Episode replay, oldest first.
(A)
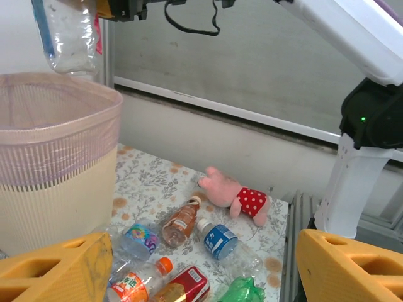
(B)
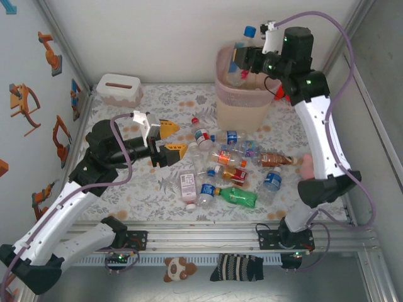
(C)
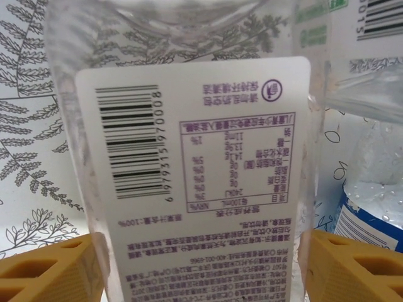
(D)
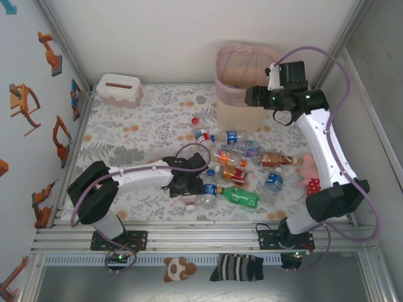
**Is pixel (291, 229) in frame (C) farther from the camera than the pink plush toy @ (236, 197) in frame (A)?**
no

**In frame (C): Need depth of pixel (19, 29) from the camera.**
3.2 inches

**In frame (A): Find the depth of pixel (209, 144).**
36.8 inches

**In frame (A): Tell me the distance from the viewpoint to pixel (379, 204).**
30.5 inches

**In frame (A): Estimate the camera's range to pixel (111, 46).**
32.8 inches

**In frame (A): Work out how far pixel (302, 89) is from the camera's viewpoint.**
28.5 inches

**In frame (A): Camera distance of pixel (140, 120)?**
39.4 inches

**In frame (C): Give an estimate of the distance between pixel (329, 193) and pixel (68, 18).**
5.0 inches

